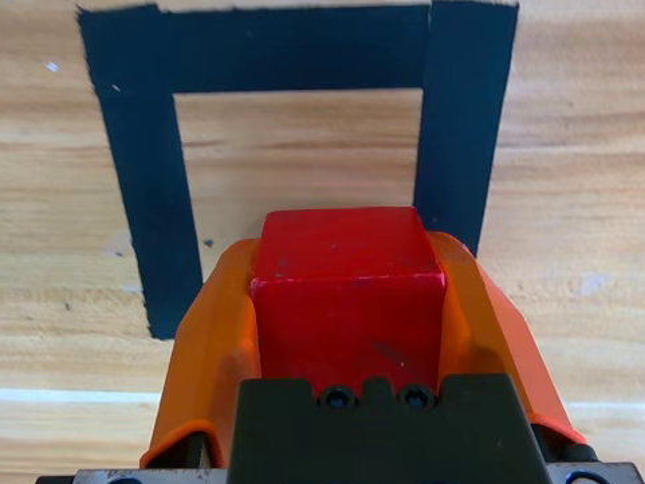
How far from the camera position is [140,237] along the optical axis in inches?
6.09

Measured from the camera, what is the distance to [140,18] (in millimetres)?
121

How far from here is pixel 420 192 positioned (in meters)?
0.144

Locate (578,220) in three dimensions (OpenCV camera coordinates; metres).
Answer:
(0.071, -0.006, 0.148)

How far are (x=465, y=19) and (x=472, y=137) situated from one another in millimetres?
29

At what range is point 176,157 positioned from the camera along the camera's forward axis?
0.140 m

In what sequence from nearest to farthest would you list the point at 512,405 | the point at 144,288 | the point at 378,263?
1. the point at 512,405
2. the point at 378,263
3. the point at 144,288

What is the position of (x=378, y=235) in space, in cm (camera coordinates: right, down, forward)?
(1.3, -0.2, 12.4)

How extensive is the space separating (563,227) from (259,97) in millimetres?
91

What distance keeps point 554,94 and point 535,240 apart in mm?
43

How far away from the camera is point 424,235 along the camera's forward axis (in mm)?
123

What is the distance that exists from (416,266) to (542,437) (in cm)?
4.0

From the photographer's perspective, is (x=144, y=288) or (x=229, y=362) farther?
(x=144, y=288)

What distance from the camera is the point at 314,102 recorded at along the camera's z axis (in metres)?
0.132

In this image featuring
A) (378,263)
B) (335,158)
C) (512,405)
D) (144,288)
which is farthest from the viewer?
(144,288)

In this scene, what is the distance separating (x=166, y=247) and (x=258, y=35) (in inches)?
2.68

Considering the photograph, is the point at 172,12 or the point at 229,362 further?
the point at 172,12

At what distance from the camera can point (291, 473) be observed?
0.218 ft

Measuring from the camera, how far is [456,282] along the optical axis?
0.111 meters

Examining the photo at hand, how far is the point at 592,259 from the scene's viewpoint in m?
0.154

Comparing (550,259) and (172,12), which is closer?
(172,12)

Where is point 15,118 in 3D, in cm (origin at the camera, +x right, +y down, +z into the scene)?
(-8.1, -3.3, 13.5)
